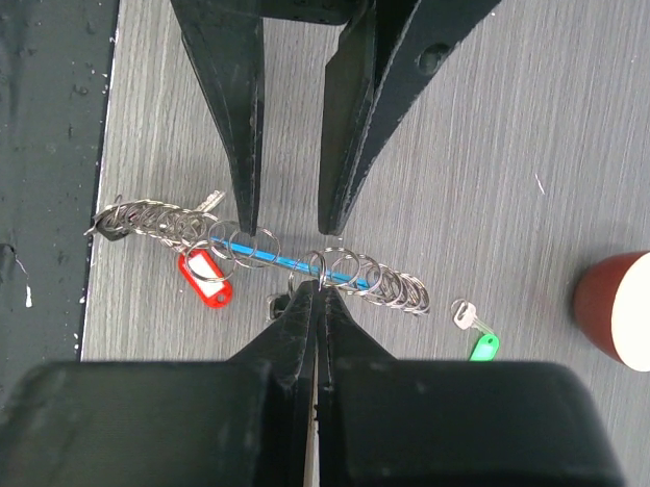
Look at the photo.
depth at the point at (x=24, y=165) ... 0.24 metres
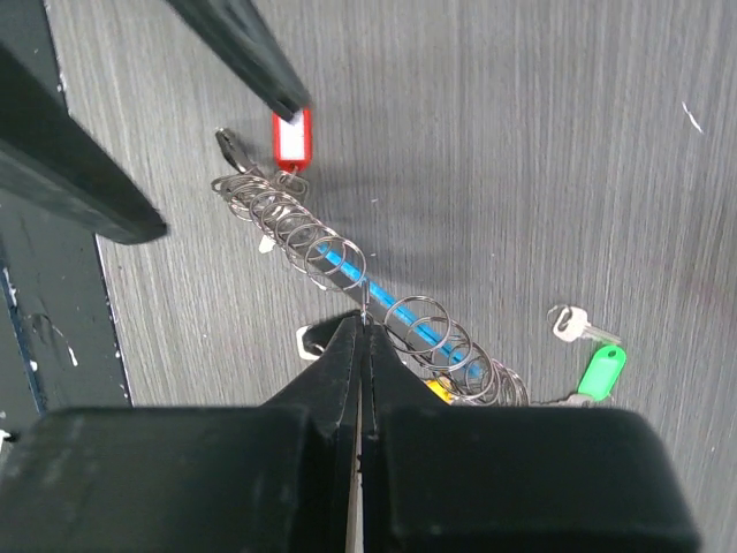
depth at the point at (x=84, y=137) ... 0.09 metres
